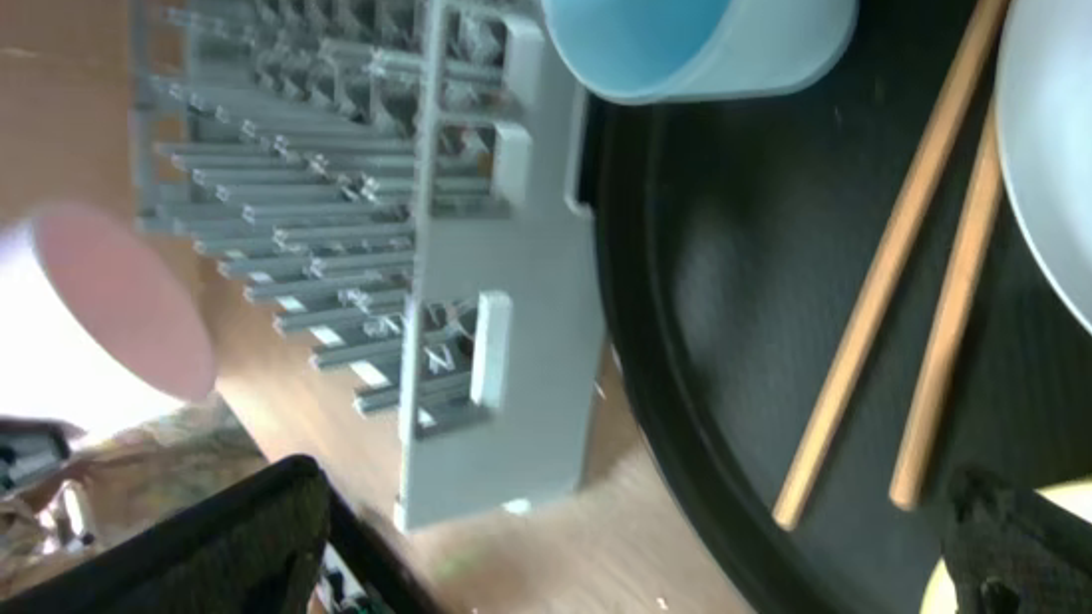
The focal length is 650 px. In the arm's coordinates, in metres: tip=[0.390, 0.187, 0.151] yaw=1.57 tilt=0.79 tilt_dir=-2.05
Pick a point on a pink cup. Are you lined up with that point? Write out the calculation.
Pink cup: at (104, 334)
Going straight down, the gripper lands at: (947, 332)
Error right in the picture ~ -0.201 m
Error up in the picture ~ -0.002 m
Picture right, in the arm's axes = (cos(yaw), sin(yaw)) = (cos(1.57), sin(1.57)) = (0.001, 1.000)
Picture up, in the arm's axes = (-sin(yaw), cos(yaw)) = (-1.000, 0.001)
Move = error right * picture right + error up * picture up = -0.201 * (0.001, 1.000) + (-0.002) * (-1.000, 0.001) = (0.002, -0.201) m
New position = tip + move = (0.390, 0.187) + (0.002, -0.201) = (0.392, -0.014) m
Distance to move = sqrt(0.002**2 + (-0.201)**2) = 0.201 m
Lined up (within 0.02 m)? 0.201 >= 0.02, so no
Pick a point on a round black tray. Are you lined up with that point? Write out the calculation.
Round black tray: at (748, 185)
Going straight down, the gripper lands at: (947, 332)
Error right in the picture ~ -0.079 m
Error up in the picture ~ 0.048 m
Picture right, in the arm's axes = (cos(yaw), sin(yaw)) = (cos(1.57), sin(1.57)) = (0.001, 1.000)
Picture up, in the arm's axes = (-sin(yaw), cos(yaw)) = (-1.000, 0.001)
Move = error right * picture right + error up * picture up = -0.079 * (0.001, 1.000) + 0.048 * (-1.000, 0.001) = (-0.048, -0.079) m
New position = tip + move = (0.390, 0.187) + (-0.048, -0.079) = (0.342, 0.108) m
Distance to move = sqrt((-0.048)**2 + (-0.079)**2) = 0.092 m
Lined up (within 0.02 m)? 0.092 >= 0.02, so no
